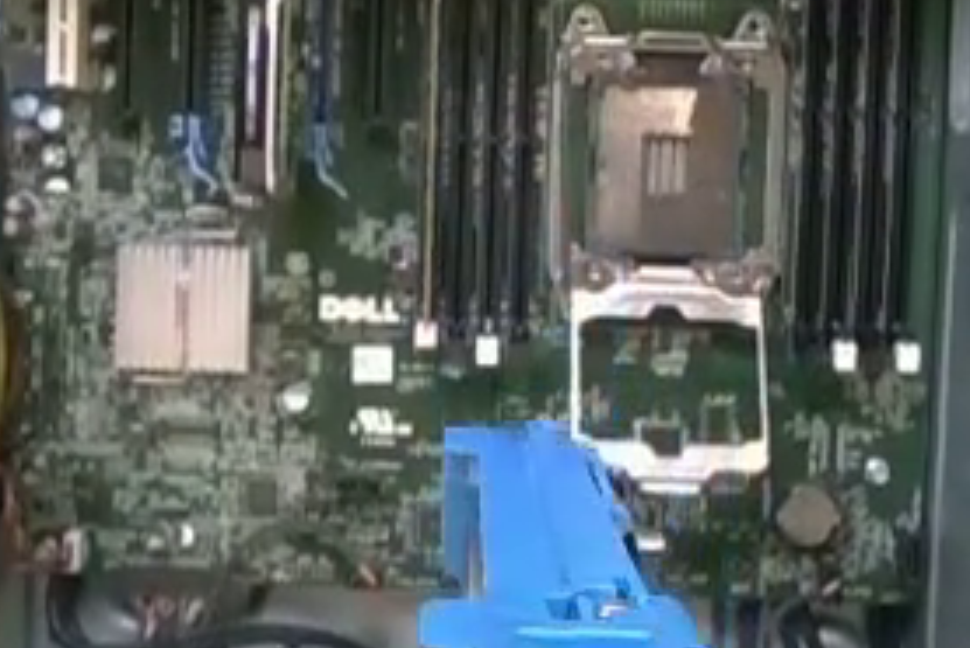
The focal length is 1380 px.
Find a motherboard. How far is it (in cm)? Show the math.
Pixel: (470, 64)
Edge pixels: (10, 127), (935, 138)
Span in the image = sqrt((935 - 10)^2 + (138 - 127)^2) = 925 px
Real span ≈ 30.4 cm
Depth = focal length * real span / span in the image = 1380 * 30.4 / 925 = 45.4 cm
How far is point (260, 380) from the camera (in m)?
0.46
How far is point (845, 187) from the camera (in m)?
0.45
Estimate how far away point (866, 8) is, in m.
0.45
